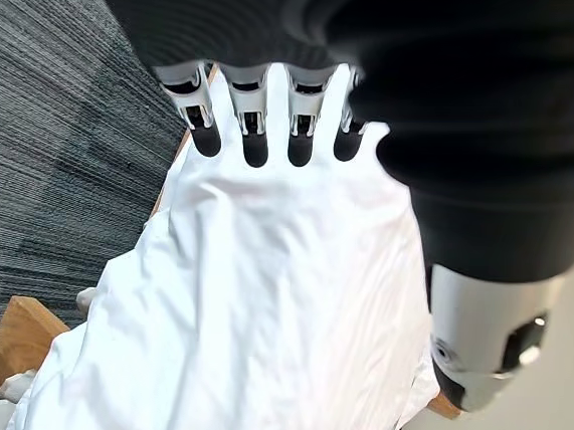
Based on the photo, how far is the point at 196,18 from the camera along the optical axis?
0.228ft

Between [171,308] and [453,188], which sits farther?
[171,308]

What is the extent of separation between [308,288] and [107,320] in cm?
22.2

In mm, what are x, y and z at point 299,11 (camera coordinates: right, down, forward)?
(2, -39, 63)

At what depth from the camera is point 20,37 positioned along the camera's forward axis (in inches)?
20.98

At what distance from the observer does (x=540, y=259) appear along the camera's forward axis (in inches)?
2.49

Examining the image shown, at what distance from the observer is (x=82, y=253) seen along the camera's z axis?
2.235 ft

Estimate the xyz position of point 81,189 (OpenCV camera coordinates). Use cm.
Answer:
(-41.2, -5.1, 65.5)

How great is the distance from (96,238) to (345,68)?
0.626 meters

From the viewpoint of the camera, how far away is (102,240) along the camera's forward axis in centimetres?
70.6

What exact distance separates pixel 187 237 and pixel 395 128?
32.1 centimetres

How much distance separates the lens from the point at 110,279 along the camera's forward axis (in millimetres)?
374

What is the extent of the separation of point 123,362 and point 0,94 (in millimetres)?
497

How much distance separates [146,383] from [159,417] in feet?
0.112

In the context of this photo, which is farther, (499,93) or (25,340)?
(25,340)

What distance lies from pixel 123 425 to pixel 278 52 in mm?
365

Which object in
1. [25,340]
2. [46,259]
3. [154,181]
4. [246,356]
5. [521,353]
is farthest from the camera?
[154,181]

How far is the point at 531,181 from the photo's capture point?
0.184 ft

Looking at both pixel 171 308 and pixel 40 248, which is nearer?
pixel 171 308

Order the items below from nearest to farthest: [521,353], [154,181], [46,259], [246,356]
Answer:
[521,353]
[246,356]
[46,259]
[154,181]

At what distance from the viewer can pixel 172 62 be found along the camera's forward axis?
0.292ft

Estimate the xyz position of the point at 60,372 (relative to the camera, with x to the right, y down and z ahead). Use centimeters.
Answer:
(-24.1, 16.8, 33.8)

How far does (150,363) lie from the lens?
314mm
